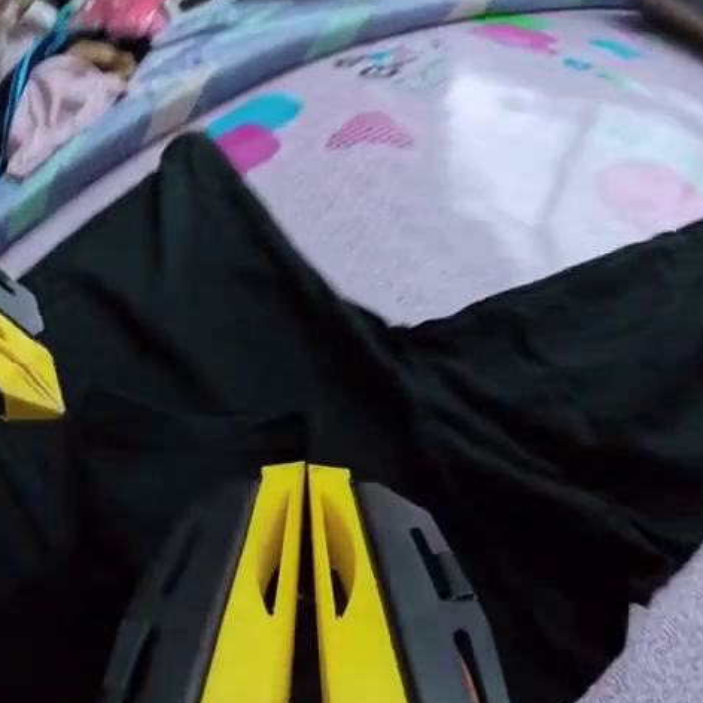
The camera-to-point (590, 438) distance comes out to 9 inches.
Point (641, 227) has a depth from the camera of 12 inches.
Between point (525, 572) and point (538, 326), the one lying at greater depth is point (538, 326).
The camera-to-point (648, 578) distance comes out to 7 inches.
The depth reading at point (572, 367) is 10 inches.
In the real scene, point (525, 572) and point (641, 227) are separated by 11 inches, point to point.
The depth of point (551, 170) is 14 inches.
